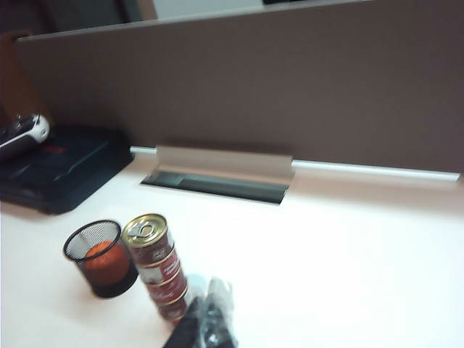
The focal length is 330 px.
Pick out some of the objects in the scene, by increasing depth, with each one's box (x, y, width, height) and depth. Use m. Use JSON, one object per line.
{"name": "red tin can", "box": [121, 214, 52, 51], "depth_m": 0.385}
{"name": "red tin can", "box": [137, 247, 44, 37], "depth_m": 0.408}
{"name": "red tin can", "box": [146, 268, 41, 37], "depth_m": 0.428}
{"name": "red tin can", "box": [157, 287, 31, 34], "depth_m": 0.447}
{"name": "black mesh cup", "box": [63, 220, 75, 78], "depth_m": 0.546}
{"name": "black case", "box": [0, 126, 133, 88], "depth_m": 0.758}

